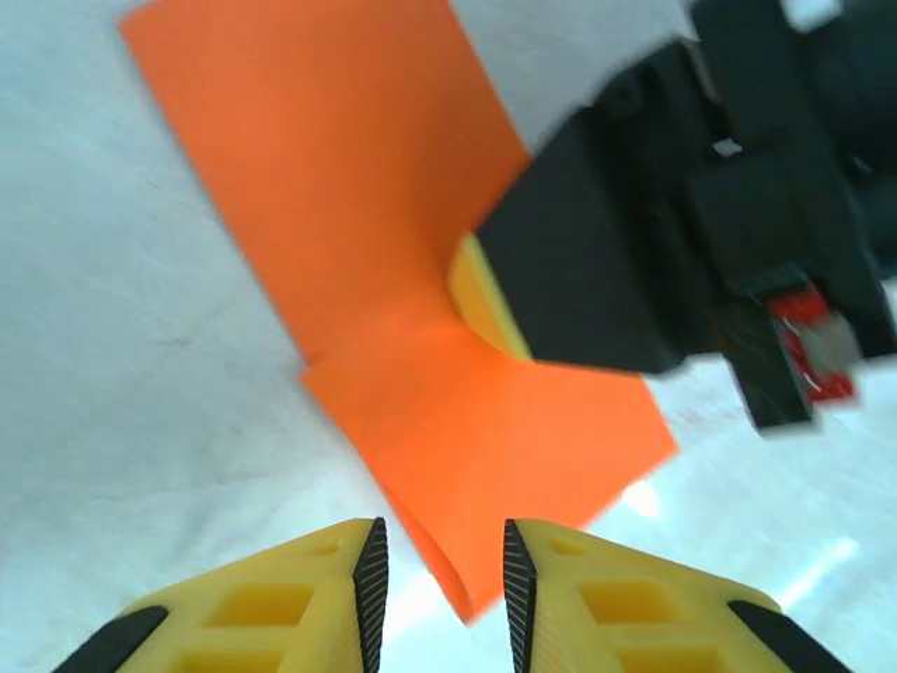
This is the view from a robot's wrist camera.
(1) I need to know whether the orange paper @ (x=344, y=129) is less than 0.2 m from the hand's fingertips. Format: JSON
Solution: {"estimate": true}
